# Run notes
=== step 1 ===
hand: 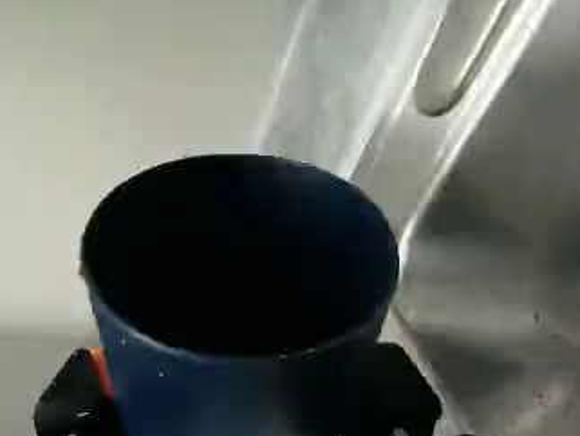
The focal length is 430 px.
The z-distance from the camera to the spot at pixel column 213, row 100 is 40.6 cm.
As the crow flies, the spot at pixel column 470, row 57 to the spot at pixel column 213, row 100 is 21.3 cm.
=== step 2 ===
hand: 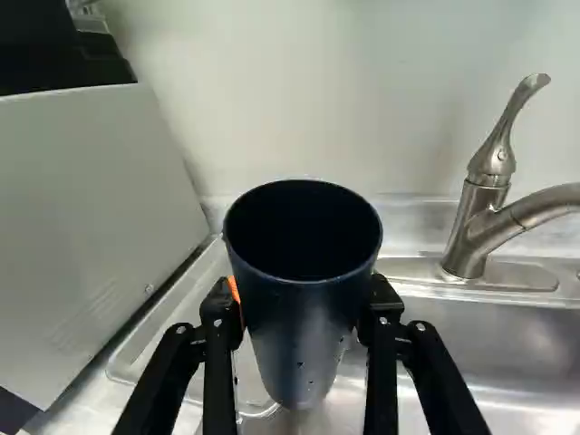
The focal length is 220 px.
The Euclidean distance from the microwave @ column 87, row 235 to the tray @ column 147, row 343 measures 17.1 cm.
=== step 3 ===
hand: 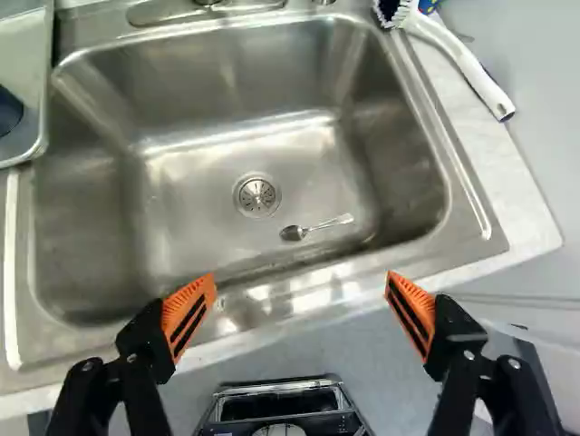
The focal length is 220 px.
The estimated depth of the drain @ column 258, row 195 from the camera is 49.6 cm.
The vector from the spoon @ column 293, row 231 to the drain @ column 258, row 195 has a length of 11.9 cm.
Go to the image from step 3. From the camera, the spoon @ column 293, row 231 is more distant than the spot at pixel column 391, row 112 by 8.9 cm.
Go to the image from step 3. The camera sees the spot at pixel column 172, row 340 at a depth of 12.2 cm.
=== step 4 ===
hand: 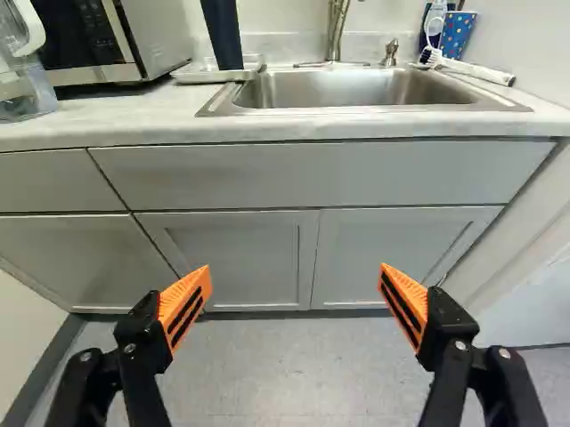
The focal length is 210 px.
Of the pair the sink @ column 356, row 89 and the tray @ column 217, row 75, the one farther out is the sink.
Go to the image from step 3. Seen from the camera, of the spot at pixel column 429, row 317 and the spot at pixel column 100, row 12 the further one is the spot at pixel column 100, row 12.
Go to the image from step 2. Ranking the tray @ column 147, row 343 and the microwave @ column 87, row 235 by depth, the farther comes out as the tray.
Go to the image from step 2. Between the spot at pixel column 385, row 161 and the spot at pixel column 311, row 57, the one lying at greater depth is the spot at pixel column 385, row 161.
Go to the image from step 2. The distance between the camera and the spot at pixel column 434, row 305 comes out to 32.9 cm.
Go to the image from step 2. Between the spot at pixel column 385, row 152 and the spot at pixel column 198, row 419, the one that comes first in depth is the spot at pixel column 198, row 419.
